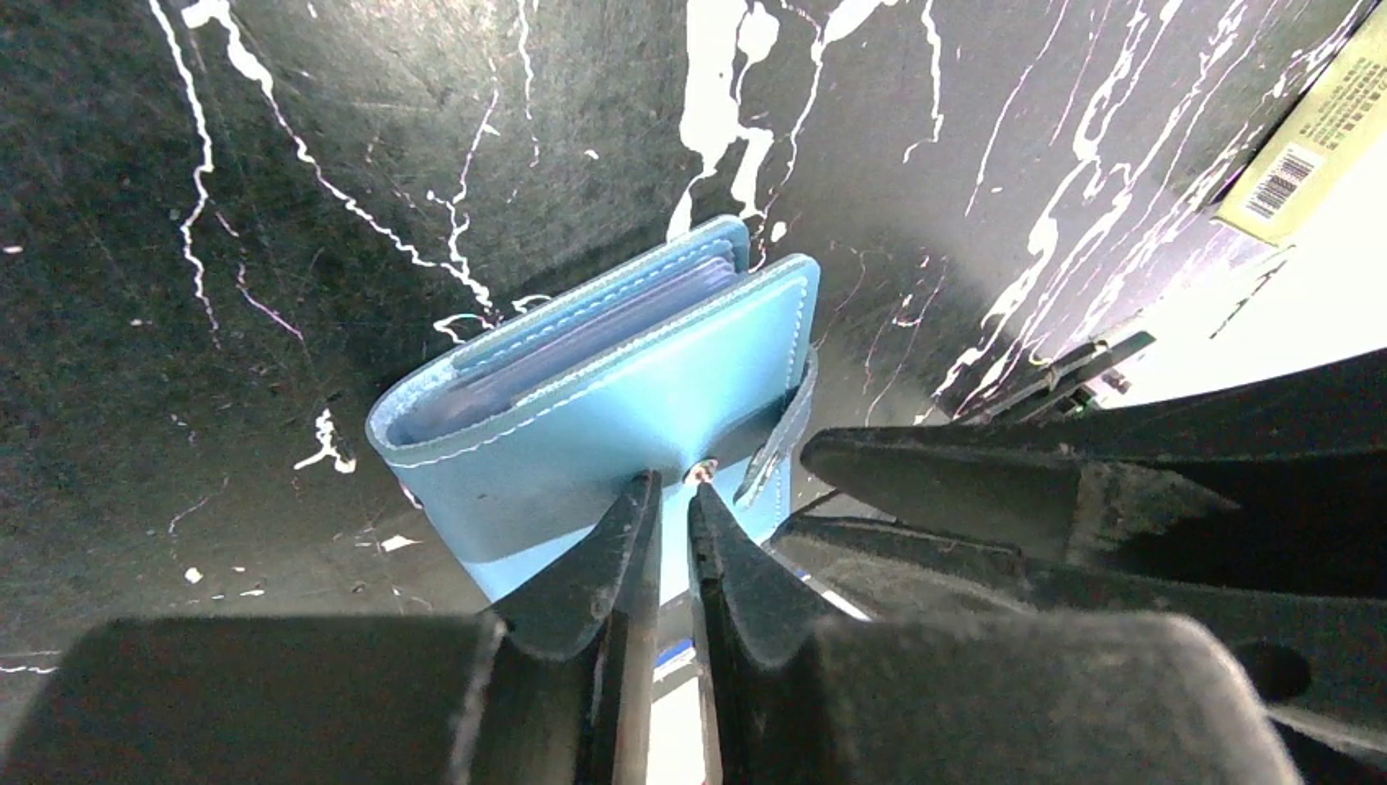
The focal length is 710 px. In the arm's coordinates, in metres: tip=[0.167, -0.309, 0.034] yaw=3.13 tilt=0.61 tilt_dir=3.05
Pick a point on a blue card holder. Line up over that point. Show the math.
Blue card holder: at (651, 372)
Where the gripper would land: (669, 483)
Offset right in the picture: about -0.003 m
Offset up in the picture: about 0.040 m
Picture right, in the arm's axes = (cos(yaw), sin(yaw)) = (cos(3.13), sin(3.13)) = (-1.000, 0.012)
Picture up, in the arm's axes = (-sin(yaw), cos(yaw)) = (-0.012, -1.000)
Move = offset right * picture right + offset up * picture up = -0.003 * (-1.000, 0.012) + 0.040 * (-0.012, -1.000) = (0.003, -0.040) m
New position = tip + move = (0.167, -0.309) + (0.003, -0.040) = (0.170, -0.349) m
Length of the move = sqrt(0.003^2 + (-0.040)^2) = 0.040 m
Already lined up (within 0.02 m)? 0.040 >= 0.02, so no
